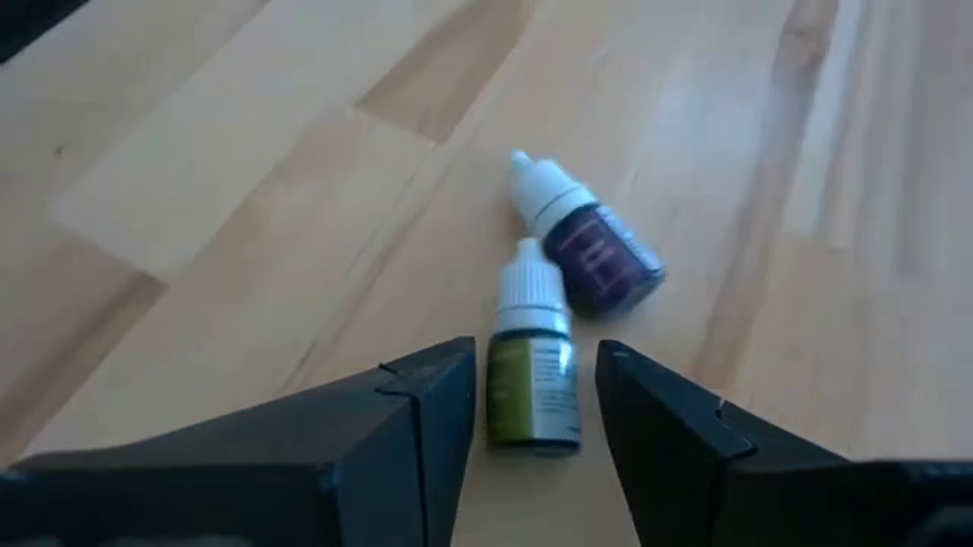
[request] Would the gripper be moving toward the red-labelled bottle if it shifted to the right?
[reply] yep
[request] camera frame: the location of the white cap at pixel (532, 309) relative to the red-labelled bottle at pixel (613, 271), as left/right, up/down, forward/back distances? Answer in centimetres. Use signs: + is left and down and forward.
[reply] [1.8, 0.8, -0.4]
